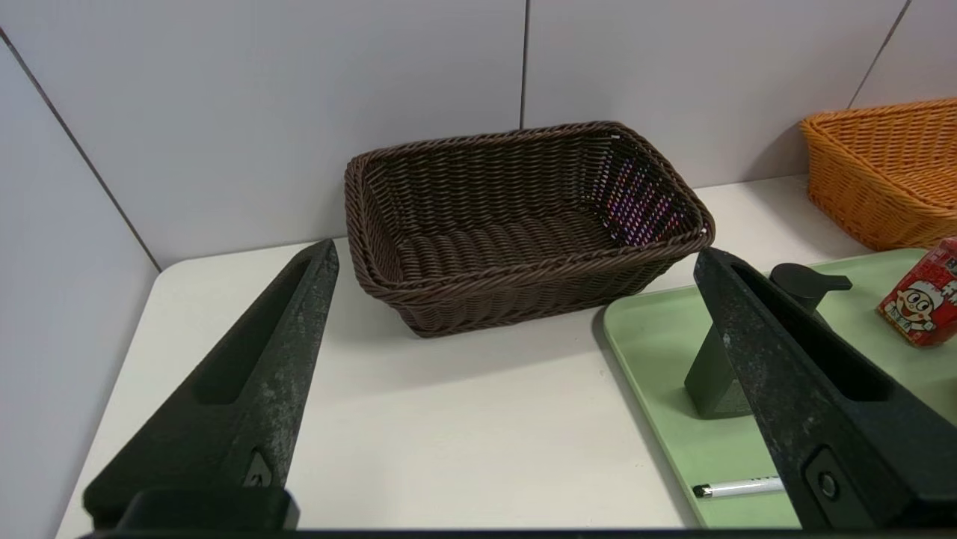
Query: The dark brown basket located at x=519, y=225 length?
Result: 11.6 inches.
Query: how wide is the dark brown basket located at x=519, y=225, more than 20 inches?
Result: No.
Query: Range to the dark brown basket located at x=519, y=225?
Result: 21.2 inches.
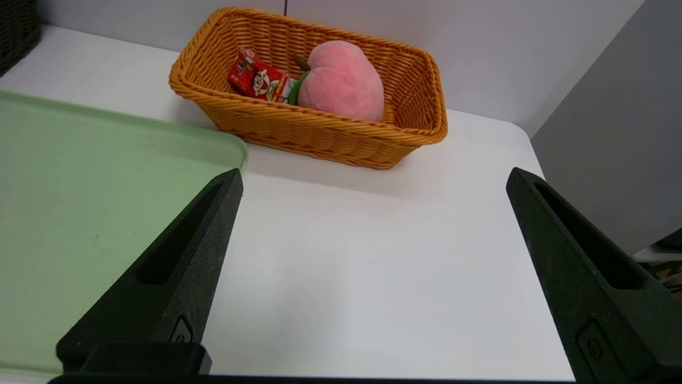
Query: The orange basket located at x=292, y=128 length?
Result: 11.4 inches.
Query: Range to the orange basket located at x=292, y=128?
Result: 14.6 inches.
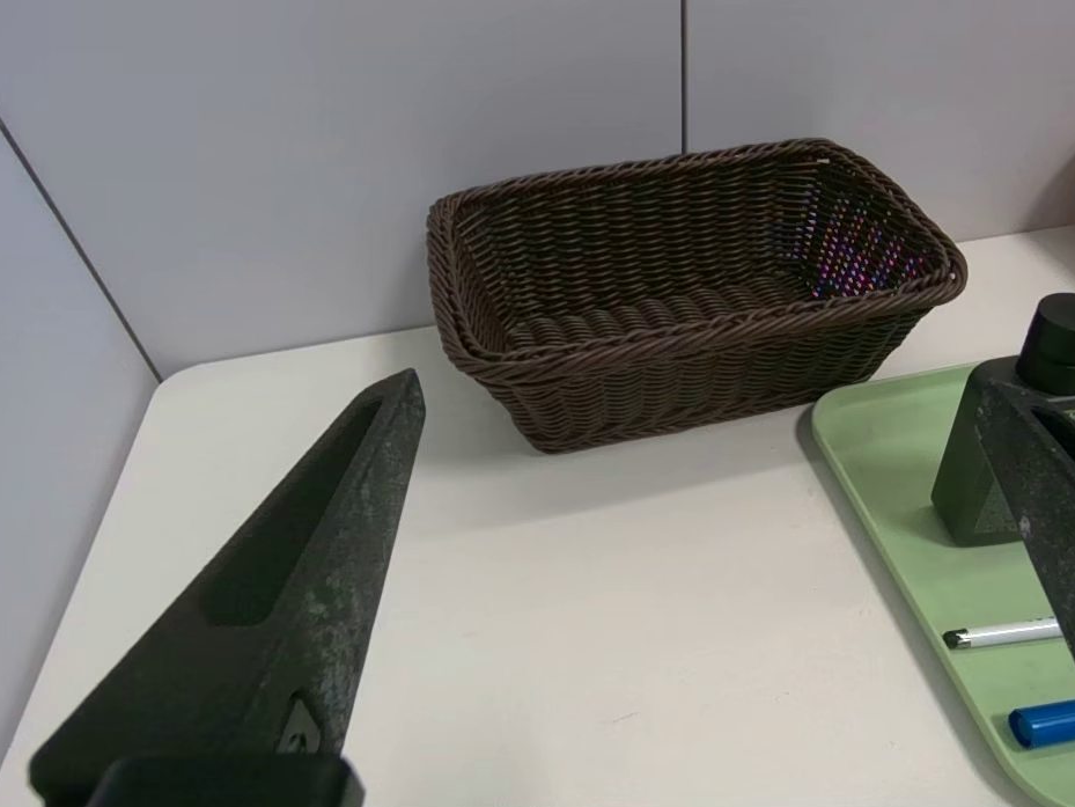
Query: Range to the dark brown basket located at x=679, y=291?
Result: 22.3 inches.
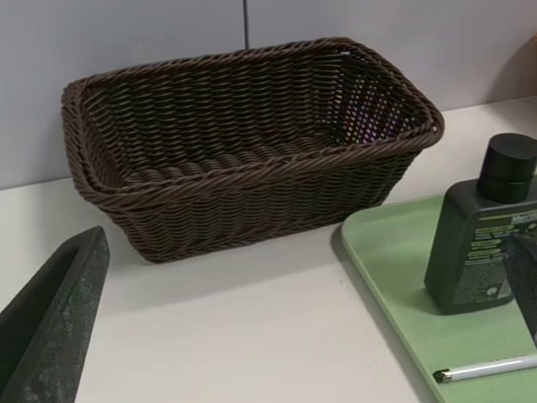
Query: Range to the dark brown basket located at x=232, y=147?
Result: 22.3 inches.
